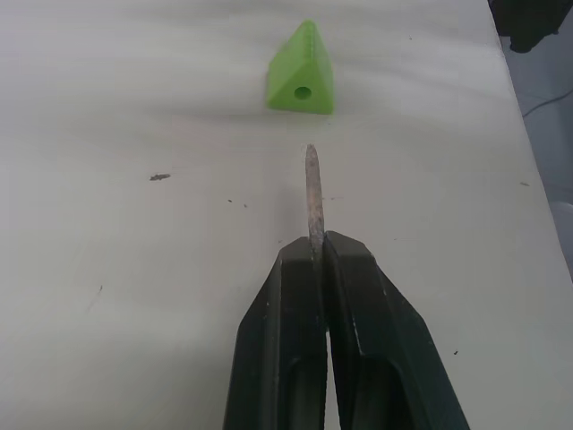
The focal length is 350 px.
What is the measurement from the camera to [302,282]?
0.234 ft

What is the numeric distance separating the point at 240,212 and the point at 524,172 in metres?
0.129

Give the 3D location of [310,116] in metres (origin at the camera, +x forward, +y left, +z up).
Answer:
(0.157, -0.011, 0.043)

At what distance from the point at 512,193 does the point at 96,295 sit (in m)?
0.165

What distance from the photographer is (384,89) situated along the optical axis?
0.566 feet

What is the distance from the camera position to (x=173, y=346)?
0.324 ft

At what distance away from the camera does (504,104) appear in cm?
17.9

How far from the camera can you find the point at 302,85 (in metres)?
0.147

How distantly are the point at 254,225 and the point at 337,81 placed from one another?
9.1 centimetres

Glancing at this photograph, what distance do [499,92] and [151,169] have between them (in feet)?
0.581

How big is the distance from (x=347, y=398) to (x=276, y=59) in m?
0.152

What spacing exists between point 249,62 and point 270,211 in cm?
9.0

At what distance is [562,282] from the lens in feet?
0.420

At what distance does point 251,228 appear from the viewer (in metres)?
0.121

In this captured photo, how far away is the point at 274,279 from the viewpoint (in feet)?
0.247

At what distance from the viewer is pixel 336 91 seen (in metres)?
0.167

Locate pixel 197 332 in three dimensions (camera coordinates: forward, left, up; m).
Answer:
(0.101, 0.025, -0.034)

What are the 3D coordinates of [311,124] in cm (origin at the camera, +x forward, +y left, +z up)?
(15.4, -1.1, 3.9)
